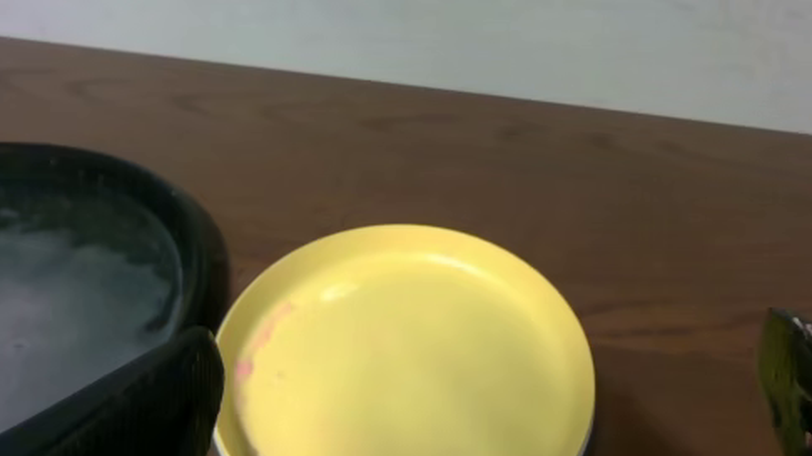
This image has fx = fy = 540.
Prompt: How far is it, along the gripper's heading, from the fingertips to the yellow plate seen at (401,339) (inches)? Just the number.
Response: 6.4

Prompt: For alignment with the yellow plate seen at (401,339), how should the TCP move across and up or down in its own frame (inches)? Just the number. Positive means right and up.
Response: -1.6, -5.6

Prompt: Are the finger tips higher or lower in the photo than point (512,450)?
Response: higher

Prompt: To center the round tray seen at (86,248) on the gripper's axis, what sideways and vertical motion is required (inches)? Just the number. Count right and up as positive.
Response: -9.7, -4.7

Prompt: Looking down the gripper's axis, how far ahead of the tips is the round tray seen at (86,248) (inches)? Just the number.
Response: 8.5

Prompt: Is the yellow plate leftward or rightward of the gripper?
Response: left

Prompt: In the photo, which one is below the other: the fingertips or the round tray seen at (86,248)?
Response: the fingertips

